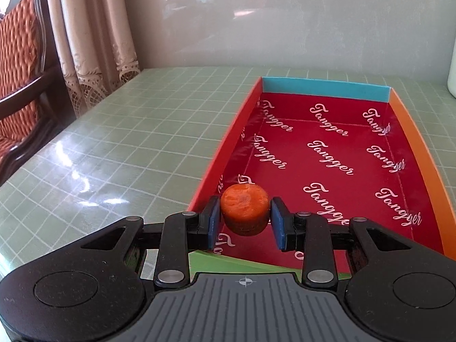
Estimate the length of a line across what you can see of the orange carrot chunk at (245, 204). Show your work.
Physical span ≈ 3.0 cm
Endpoints: (245, 183), (245, 235)
Apparent span = 235 - 183 = 52 px
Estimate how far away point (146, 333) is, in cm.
3.8
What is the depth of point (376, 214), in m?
0.19
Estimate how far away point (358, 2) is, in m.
0.40
